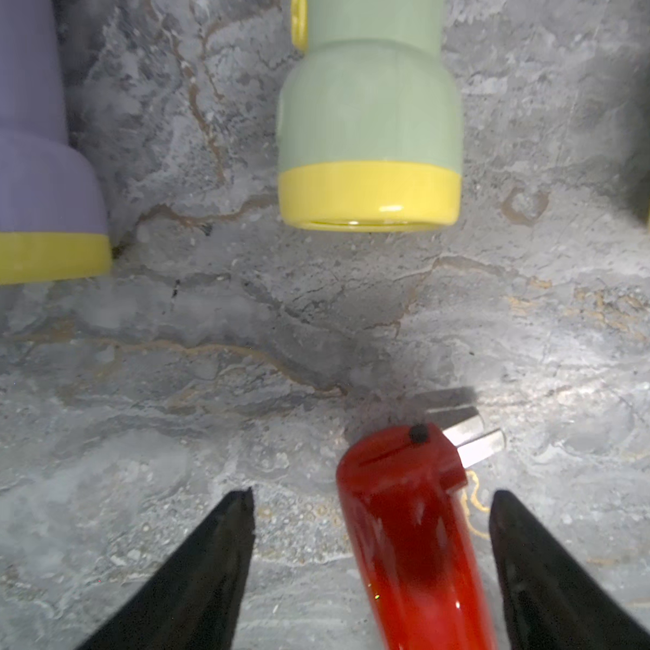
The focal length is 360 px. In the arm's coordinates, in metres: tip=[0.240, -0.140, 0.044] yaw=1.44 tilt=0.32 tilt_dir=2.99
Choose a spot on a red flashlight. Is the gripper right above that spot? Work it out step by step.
Red flashlight: at (413, 535)
Going straight down, the gripper lands at: (371, 499)
Error right in the picture ≈ 0.011 m
Error up in the picture ≈ -0.008 m
Picture right, in the arm's axes = (cos(yaw), sin(yaw)) = (cos(1.44), sin(1.44)) = (0.130, 0.991)
Picture up, in the arm's axes = (-sin(yaw), cos(yaw)) = (-0.991, 0.130)
Move = error right × picture right + error up × picture up = 0.011 × (0.130, 0.991) + (-0.008) × (-0.991, 0.130) = (0.009, 0.010) m
Target = tip + move = (0.240, -0.140) + (0.009, 0.010) = (0.249, -0.130) m
Distance to move = √(0.009² + 0.010²) = 0.013 m
Lined up (within 0.02 m)? 0.013 < 0.02, so yes
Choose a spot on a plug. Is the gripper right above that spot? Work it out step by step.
Plug: at (468, 436)
Going straight down, the gripper lands at: (371, 499)
Error right in the picture ≈ 0.035 m
Error up in the picture ≈ 0.002 m
Picture right, in the arm's axes = (cos(yaw), sin(yaw)) = (cos(1.44), sin(1.44)) = (0.130, 0.991)
Picture up, in the arm's axes = (-sin(yaw), cos(yaw)) = (-0.991, 0.130)
Move = error right × picture right + error up × picture up = 0.035 × (0.130, 0.991) + 0.002 × (-0.991, 0.130) = (0.003, 0.035) m
Target = tip + move = (0.240, -0.140) + (0.003, 0.035) = (0.243, -0.105) m
Distance to move = √(0.003² + 0.035²) = 0.035 m
Lined up (within 0.02 m)? 0.035 ≥ 0.02, so no
